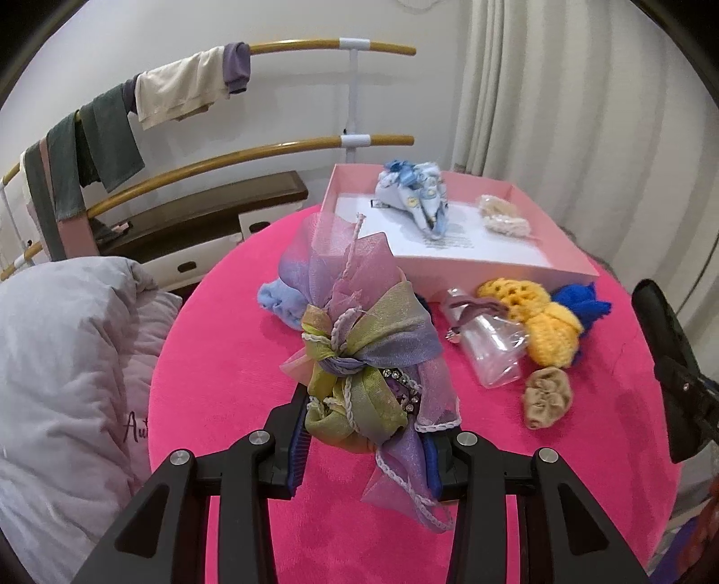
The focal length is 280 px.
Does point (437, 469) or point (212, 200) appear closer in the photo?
point (437, 469)

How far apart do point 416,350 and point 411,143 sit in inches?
53.57

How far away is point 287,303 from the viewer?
21.5 cm

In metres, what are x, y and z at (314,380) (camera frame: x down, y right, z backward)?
(0.022, -0.015, -0.090)

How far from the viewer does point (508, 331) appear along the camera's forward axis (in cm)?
19.4

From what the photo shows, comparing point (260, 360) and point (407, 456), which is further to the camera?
point (260, 360)

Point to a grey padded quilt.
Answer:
(67, 358)

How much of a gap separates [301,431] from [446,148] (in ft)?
6.625

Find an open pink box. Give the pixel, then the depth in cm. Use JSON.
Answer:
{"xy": [539, 224], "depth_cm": 32.5}

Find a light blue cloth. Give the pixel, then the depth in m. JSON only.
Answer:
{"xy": [276, 303], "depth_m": 0.223}

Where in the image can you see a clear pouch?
[490,345]

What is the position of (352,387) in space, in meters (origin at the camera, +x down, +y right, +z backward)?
(0.022, -0.003, -0.085)

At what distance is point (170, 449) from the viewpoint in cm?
14.7

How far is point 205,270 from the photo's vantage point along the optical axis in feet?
3.976

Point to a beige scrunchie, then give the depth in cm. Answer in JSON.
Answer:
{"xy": [546, 396], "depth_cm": 16.0}

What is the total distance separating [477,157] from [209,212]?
1.386 meters

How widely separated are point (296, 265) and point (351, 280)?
23 millimetres

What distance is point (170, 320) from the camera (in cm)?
52.7

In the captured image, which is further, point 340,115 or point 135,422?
point 340,115

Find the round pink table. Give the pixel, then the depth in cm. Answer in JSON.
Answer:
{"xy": [225, 358], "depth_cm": 20.2}

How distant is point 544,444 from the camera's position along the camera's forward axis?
0.153 meters

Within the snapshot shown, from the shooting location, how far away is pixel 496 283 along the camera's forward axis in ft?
0.713

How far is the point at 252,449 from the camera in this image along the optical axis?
70 mm
